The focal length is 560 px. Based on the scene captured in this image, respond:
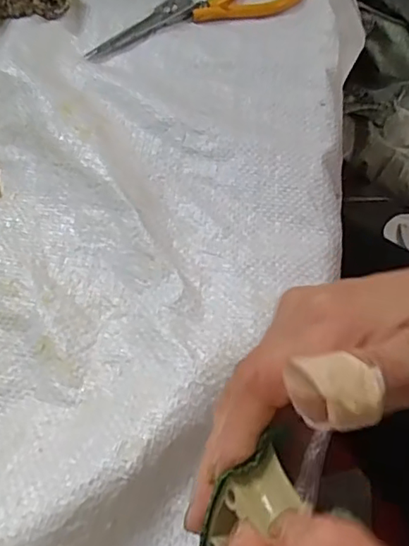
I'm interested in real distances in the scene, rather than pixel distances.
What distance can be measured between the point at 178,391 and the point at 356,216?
99.4cm

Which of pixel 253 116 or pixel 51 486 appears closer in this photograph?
pixel 51 486

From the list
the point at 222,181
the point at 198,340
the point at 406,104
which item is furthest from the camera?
the point at 406,104

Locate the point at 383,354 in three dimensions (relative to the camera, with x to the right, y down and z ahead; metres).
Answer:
(0.055, 0.024, 0.177)

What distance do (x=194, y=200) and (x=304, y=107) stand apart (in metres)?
0.107

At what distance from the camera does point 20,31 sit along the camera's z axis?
1.273 ft

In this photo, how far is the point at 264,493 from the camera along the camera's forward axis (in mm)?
195

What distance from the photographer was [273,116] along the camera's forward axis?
1.203 feet

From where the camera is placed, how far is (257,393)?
18.8 centimetres

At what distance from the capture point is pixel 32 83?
0.355m

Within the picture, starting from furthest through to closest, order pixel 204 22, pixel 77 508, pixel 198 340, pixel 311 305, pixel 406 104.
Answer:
1. pixel 406 104
2. pixel 204 22
3. pixel 198 340
4. pixel 77 508
5. pixel 311 305

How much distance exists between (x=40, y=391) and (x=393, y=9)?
0.820 metres

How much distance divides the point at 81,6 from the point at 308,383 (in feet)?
1.230

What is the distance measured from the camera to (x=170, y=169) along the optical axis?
0.349m

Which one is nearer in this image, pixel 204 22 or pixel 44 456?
pixel 44 456

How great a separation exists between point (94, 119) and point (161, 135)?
44 millimetres

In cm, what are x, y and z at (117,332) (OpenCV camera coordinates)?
(-4.5, 3.0, 29.5)

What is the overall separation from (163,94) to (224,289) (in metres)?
0.152

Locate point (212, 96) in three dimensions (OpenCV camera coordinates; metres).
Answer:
(0.006, -0.120, 0.370)

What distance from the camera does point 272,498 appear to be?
19.3 cm

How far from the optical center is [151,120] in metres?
0.360

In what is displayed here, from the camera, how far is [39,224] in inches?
12.89

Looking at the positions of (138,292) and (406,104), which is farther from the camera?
(406,104)
